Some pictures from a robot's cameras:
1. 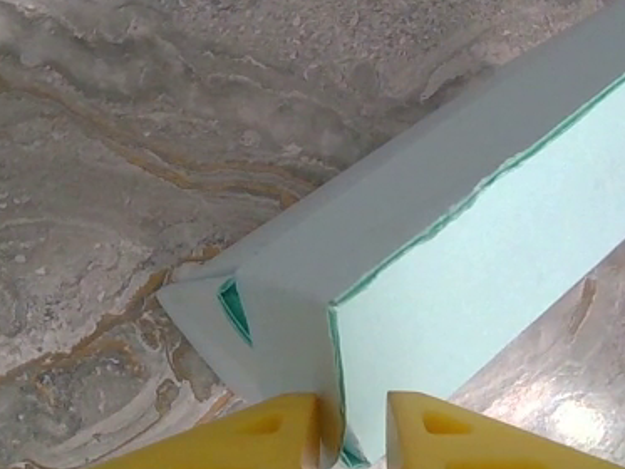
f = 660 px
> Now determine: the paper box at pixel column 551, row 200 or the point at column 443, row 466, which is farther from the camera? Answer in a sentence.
Depth comparison of the paper box at pixel column 551, row 200 and the point at column 443, row 466: the farther is the paper box at pixel column 551, row 200.
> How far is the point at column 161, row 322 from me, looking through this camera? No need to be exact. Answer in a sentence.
The camera's distance to the point at column 161, row 322 comes out to 211 mm.
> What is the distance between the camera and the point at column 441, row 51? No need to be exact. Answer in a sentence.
The image puts the point at column 441, row 51 at a depth of 253 mm.
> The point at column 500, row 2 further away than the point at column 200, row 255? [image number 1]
Yes
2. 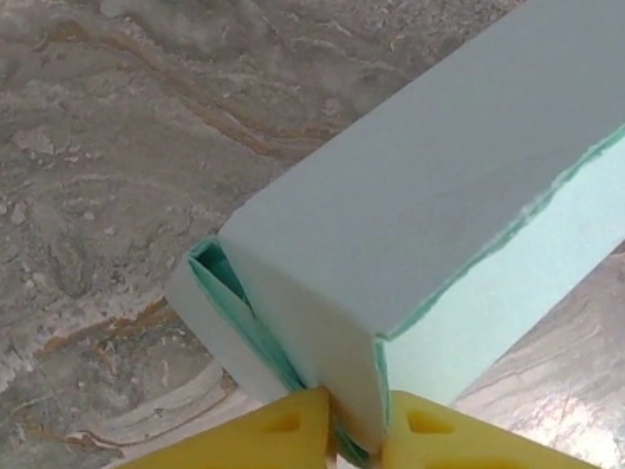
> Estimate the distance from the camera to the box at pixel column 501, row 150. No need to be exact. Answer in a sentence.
The z-distance from the camera to the box at pixel column 501, row 150 is 88 mm.
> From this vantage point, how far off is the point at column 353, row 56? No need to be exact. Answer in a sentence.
In camera coordinates, the point at column 353, row 56 has a depth of 216 mm.
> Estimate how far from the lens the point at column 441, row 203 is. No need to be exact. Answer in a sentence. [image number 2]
Relative to the camera, the point at column 441, row 203 sits at a depth of 84 mm.
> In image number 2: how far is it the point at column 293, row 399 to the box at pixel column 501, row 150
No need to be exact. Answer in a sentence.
Taking depth into account, the point at column 293, row 399 and the box at pixel column 501, row 150 are 43 mm apart.
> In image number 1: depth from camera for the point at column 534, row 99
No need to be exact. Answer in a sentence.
The distance from the camera to the point at column 534, row 99 is 133 mm.
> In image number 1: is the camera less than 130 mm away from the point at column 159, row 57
No
